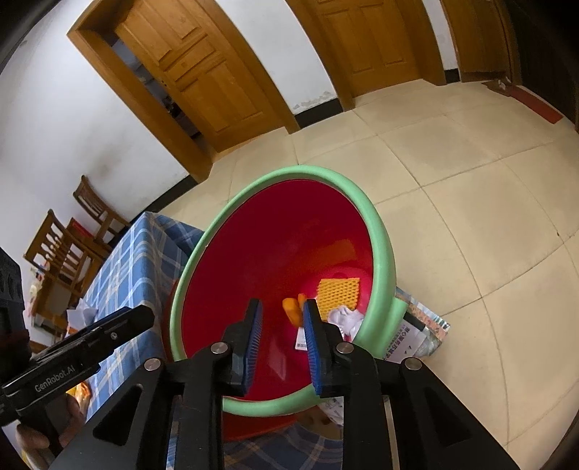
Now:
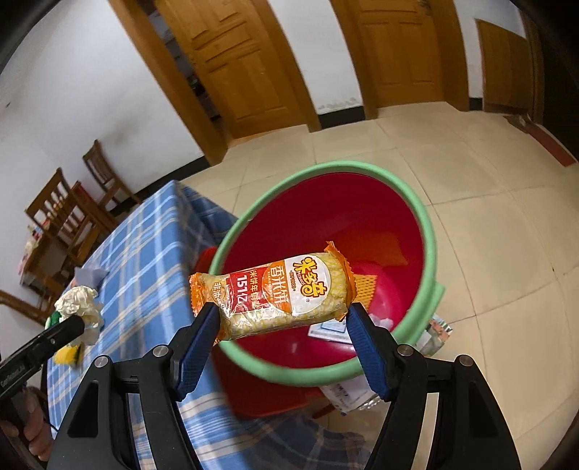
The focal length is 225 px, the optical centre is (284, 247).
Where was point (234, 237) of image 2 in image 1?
[193, 265]
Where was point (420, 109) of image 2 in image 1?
[397, 91]
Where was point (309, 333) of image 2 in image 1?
[296, 347]
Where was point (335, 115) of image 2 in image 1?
[312, 112]
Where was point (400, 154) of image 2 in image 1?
[381, 140]
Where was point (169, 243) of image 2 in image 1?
[137, 280]
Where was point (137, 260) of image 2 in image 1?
[116, 297]
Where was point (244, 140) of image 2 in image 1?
[227, 152]
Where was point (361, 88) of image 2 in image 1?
[332, 80]
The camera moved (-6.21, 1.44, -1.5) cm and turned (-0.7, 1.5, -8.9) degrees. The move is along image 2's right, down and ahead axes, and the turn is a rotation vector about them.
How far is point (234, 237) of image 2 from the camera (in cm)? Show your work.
Same point in image 1: (193, 265)
Lens distortion: too large to triangulate
Depth ≈ 28.7 cm
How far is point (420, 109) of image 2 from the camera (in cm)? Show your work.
Same point in image 1: (397, 91)
Lens distortion: too large to triangulate
Depth ≈ 129.6 cm
